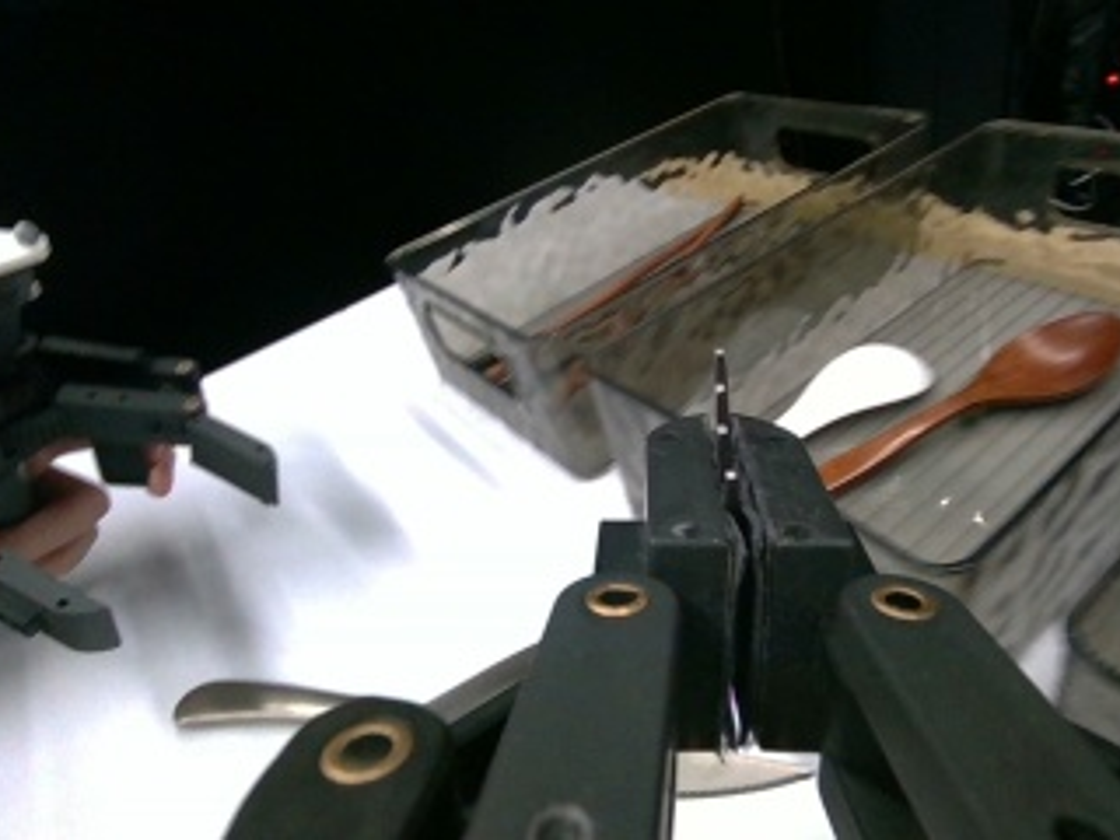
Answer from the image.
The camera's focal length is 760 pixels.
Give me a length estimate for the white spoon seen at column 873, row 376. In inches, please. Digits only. 2.4
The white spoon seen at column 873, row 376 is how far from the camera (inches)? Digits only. 13.1
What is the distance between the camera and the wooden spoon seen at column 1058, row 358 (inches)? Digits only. 12.2
